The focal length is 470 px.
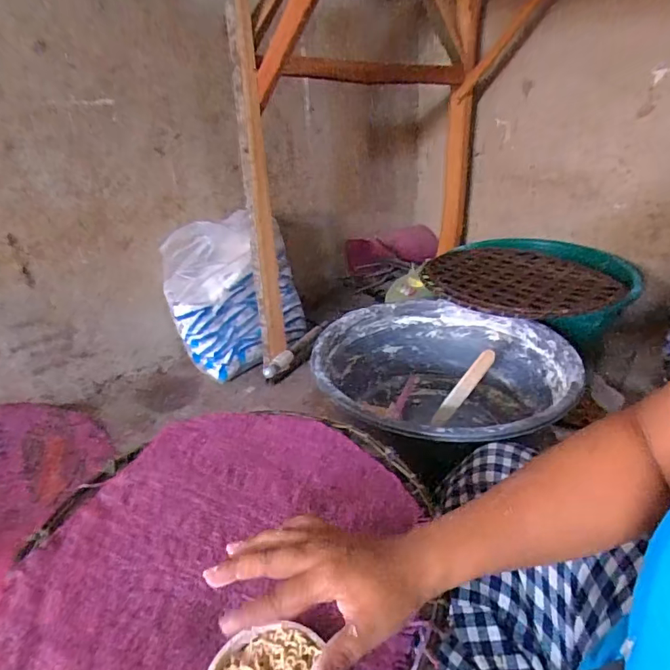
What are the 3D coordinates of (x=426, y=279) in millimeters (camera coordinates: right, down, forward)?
(197, -117, 998)

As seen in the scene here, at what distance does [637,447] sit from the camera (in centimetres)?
33.7

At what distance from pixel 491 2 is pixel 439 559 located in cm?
120.7

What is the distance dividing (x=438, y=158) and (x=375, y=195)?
0.277m

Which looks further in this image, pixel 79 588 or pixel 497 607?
pixel 497 607

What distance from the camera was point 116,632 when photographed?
13.44 inches

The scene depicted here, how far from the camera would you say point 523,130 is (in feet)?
3.913

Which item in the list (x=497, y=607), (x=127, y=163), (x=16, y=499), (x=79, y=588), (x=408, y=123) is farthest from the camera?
(x=408, y=123)

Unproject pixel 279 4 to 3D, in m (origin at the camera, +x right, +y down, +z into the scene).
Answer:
(-0.092, -0.547, 0.782)

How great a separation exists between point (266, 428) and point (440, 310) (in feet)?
1.692

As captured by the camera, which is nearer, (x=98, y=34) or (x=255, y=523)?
(x=255, y=523)

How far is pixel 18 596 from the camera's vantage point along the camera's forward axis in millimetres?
358

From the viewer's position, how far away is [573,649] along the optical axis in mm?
384

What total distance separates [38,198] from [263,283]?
0.399m

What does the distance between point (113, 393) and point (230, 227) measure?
416 mm

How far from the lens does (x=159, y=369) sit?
1.017 meters

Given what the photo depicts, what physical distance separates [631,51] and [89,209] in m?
1.138

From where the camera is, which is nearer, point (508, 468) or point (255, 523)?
point (255, 523)

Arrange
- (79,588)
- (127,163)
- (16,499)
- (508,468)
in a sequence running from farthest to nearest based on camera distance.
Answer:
(127,163)
(16,499)
(508,468)
(79,588)

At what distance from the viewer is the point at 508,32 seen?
1.097 m

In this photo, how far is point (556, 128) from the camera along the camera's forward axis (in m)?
1.172

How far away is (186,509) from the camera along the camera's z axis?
0.441m

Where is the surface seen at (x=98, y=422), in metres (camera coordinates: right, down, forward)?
(-0.448, 0.166, 0.887)
